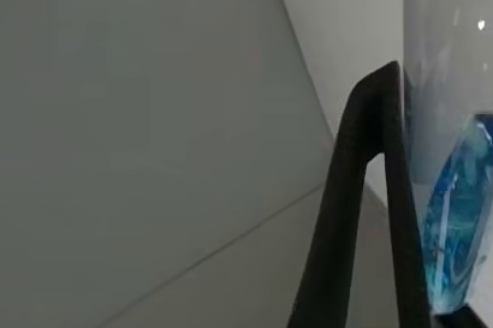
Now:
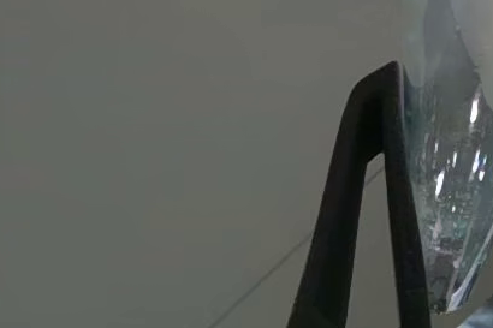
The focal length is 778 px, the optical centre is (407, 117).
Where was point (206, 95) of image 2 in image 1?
[59, 123]
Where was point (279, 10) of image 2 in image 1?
[160, 49]
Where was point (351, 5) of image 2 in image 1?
[236, 61]
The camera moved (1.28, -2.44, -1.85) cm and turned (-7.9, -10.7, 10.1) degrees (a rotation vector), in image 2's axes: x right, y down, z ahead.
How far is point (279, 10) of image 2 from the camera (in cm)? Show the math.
Same point in image 1: (160, 49)
Lens distortion: small
Corrected for the turn = (160, 49) rotated by (7.9, 10.7, -10.1) degrees = (292, -24)
Parallax in y = -24 - 10 = -34 px
Pixels from centre = -24 - 117 = -141 px
Depth = (focal length * move down - pixels from centre * move ahead) / parallax = (778 * (-2.44) - (-141) * (-1.85)) / (-34) = (-1898.32 - 260.85) / (-34) = -2159.17 / (-34) = 63.5 cm
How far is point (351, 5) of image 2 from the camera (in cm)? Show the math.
Same point in image 1: (236, 61)
Lens distortion: small
Corrected for the turn = (236, 61) rotated by (7.9, 10.7, -10.1) degrees = (365, -27)
Parallax in y = -27 - 5 = -32 px
Pixels from centre = -27 - 117 = -144 px
Depth = (focal length * move down - pixels from centre * move ahead) / parallax = (778 * (-2.44) - (-144) * (-1.85)) / (-32) = (-1898.32 - 266.4) / (-32) = -2164.72 / (-32) = 67.6 cm
